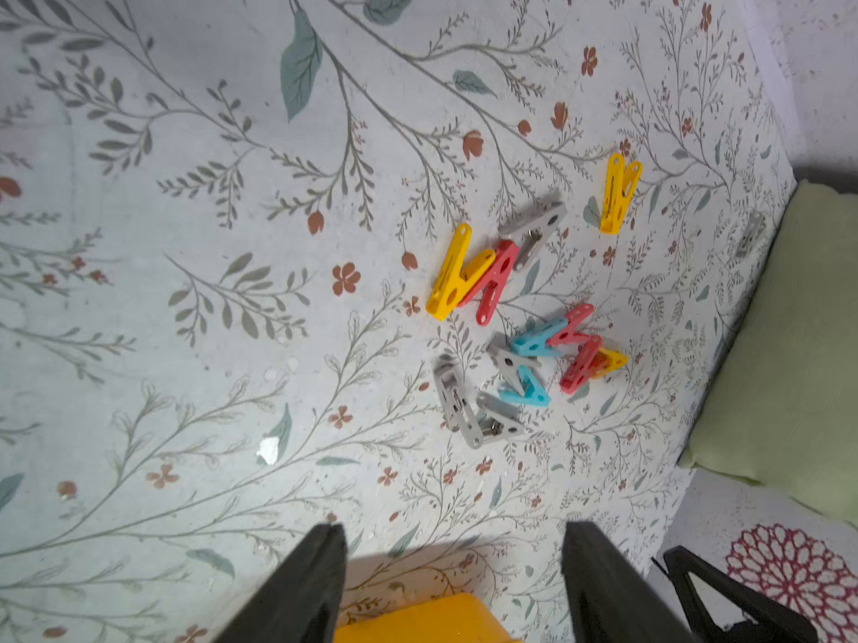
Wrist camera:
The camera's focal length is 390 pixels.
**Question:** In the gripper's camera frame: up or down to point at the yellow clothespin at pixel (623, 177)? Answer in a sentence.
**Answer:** To face the yellow clothespin at pixel (623, 177) head-on, the arm should shift in its camera frame up.

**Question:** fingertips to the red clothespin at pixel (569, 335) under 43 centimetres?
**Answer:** yes

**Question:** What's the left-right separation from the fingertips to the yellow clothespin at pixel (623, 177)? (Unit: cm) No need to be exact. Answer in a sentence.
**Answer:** Taken left-right from the claw, the yellow clothespin at pixel (623, 177) is located 13 centimetres to the right.

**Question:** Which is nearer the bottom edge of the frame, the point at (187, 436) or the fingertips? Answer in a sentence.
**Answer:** The fingertips are nearer the bottom of the frame than the point at (187, 436).

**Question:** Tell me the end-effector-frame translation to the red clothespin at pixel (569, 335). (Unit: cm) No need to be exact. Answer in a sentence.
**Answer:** The fingertips will meet the red clothespin at pixel (569, 335) after a gripper-frame move of 9 centimetres to the right, 6 centimetres down and 22 centimetres forward.

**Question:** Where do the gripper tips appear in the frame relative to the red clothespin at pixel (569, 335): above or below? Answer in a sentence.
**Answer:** The gripper tips appear below the red clothespin at pixel (569, 335) in the frame.

